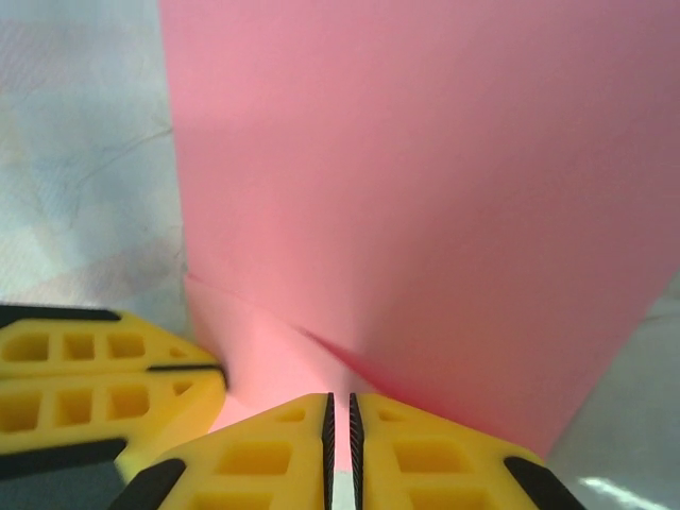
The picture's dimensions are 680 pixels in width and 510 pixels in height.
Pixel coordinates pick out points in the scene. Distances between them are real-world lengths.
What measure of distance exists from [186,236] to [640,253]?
0.341 ft

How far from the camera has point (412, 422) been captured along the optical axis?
74 millimetres

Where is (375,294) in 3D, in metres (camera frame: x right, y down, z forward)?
(0.008, 0.008, 0.085)

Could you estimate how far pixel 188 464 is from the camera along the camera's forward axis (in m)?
0.06

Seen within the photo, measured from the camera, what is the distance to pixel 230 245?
0.11 meters

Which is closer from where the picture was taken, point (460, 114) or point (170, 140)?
point (460, 114)

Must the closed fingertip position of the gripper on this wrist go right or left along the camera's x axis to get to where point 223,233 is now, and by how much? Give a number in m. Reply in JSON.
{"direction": "left", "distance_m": 0.030}

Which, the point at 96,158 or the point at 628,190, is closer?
the point at 628,190

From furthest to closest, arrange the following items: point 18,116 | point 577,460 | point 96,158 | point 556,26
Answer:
point 18,116, point 96,158, point 577,460, point 556,26

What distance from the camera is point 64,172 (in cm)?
14.9

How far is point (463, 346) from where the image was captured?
0.253 feet

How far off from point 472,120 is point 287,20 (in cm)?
3.8

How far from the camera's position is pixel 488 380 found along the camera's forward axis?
7.7 cm

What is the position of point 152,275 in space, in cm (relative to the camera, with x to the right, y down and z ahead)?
(-6.1, 0.6, 13.9)

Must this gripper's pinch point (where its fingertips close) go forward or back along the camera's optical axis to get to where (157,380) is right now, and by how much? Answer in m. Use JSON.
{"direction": "forward", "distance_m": 0.023}

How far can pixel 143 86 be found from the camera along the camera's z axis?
0.10m

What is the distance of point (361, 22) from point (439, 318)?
5.2cm

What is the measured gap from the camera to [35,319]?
11.8 centimetres

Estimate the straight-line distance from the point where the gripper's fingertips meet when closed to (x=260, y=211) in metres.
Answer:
0.05

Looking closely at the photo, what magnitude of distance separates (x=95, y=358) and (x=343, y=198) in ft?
0.28

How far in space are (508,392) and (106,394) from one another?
3.76 inches

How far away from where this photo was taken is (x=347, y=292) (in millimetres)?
89

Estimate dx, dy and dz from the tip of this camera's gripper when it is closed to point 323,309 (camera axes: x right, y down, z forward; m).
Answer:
(-0.004, -0.023, 0.003)

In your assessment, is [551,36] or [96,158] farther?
[96,158]

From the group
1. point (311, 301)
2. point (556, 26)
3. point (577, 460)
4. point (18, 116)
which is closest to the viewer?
point (556, 26)

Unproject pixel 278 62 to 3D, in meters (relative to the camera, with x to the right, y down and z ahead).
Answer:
(-0.010, -0.036, 0.078)

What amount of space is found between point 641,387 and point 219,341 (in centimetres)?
10.6
